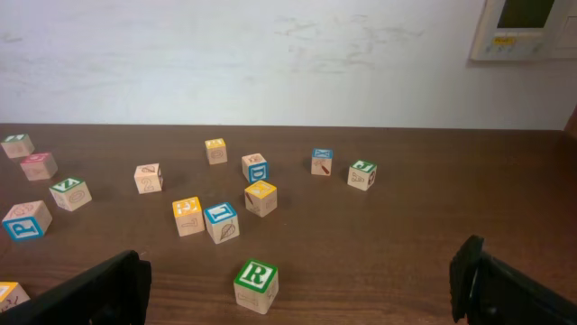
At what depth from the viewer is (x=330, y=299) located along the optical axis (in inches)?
10.73

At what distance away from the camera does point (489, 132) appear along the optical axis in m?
0.60

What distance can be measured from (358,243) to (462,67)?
43.3 cm

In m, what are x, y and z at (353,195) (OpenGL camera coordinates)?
(0.096, -0.047, -0.412)

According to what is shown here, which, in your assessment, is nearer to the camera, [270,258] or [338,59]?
[270,258]

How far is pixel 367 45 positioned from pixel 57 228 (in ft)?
1.82

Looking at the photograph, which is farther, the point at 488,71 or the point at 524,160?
the point at 488,71

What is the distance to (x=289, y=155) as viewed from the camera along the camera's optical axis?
1.682 feet

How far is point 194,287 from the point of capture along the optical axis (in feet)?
0.93

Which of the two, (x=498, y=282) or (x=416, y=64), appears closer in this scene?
(x=498, y=282)

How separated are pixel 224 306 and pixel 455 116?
57.6 cm

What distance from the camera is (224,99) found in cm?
60.0

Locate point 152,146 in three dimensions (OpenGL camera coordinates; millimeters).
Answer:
(-248, 28, -543)

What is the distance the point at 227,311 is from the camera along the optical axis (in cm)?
26.2

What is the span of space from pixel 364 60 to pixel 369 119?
0.398 ft

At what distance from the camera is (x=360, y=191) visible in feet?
1.38

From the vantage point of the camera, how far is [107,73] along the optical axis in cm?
58.0

